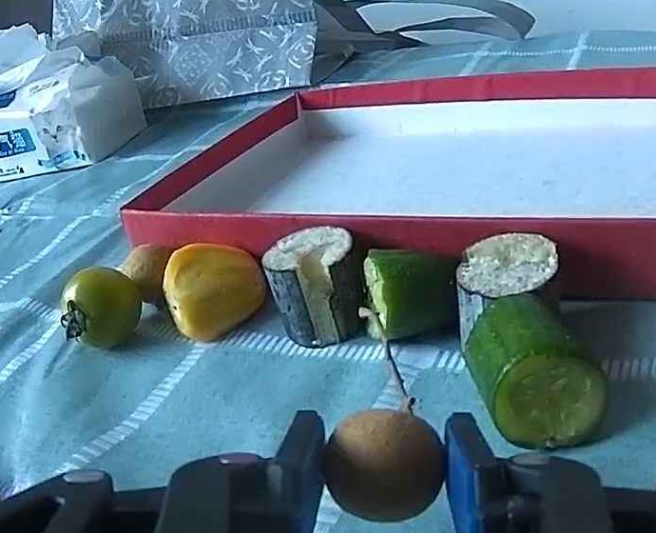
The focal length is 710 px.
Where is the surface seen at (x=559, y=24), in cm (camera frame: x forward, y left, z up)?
(75.2, -26.3, 27.9)

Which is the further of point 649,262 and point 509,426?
point 649,262

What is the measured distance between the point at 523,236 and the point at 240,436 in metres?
0.12

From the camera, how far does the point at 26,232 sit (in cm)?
45.0

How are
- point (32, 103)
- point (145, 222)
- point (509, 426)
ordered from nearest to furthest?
point (509, 426)
point (145, 222)
point (32, 103)

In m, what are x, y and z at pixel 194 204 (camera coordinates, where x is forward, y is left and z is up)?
(0.384, 0.074, 0.034)

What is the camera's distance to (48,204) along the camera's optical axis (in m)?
0.49

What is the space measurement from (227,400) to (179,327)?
63mm

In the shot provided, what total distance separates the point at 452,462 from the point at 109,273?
215 millimetres

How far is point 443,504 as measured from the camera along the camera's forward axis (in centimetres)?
18.0

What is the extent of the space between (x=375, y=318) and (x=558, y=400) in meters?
0.08

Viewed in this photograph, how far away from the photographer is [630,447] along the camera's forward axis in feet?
0.59

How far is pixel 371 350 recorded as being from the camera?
0.25 metres

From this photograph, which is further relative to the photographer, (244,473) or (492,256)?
(492,256)

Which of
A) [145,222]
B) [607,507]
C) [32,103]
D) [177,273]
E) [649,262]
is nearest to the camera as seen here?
[607,507]

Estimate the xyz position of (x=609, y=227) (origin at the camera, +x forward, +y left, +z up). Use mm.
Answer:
(221, -93, 13)

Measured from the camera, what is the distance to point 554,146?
37.0 cm

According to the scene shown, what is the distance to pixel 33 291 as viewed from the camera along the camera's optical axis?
36.7 cm

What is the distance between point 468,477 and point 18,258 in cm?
38.4

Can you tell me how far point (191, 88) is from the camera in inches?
24.37

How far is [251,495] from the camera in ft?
0.31

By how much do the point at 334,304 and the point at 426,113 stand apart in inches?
8.67

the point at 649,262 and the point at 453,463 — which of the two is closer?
the point at 453,463
